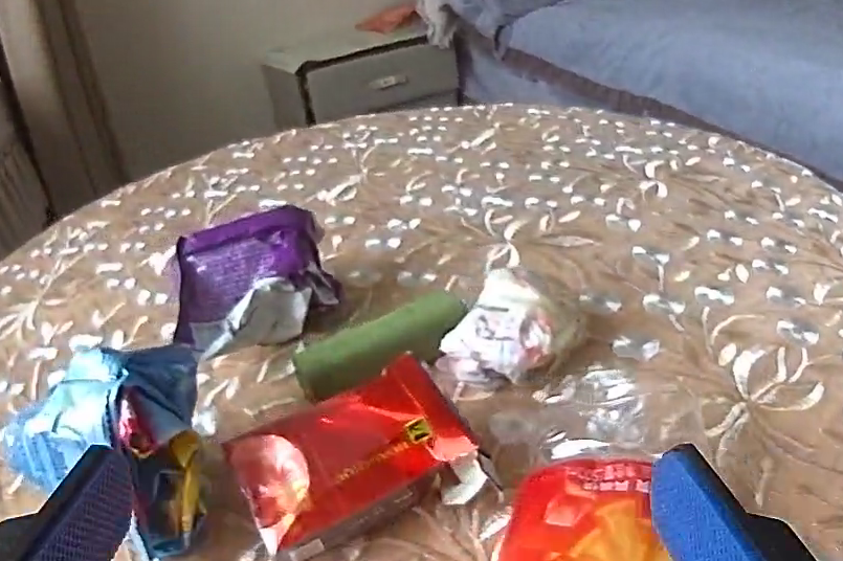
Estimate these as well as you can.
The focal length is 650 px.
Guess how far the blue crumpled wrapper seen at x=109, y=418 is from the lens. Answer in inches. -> 8
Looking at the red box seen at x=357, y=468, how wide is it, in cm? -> 5
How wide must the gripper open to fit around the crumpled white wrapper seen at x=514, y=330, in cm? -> 5
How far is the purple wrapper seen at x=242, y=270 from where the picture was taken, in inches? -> 14
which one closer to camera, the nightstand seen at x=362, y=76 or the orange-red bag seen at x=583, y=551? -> orange-red bag
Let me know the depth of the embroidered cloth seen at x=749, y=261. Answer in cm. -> 36
